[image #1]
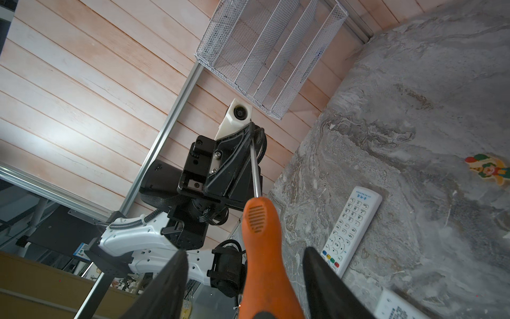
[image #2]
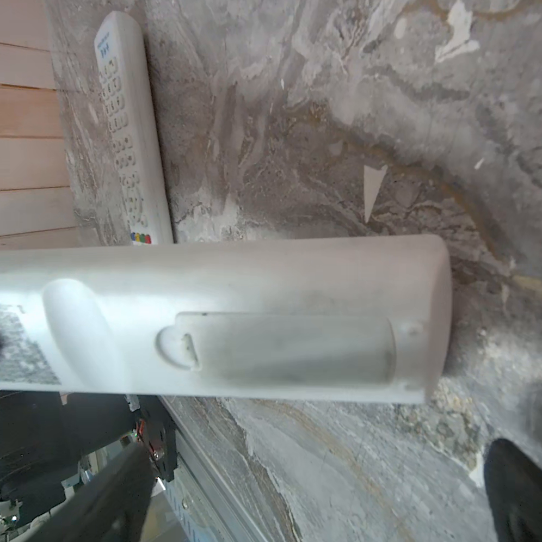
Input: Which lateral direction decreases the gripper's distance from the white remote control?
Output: left
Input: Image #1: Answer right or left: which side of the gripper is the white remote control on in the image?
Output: right
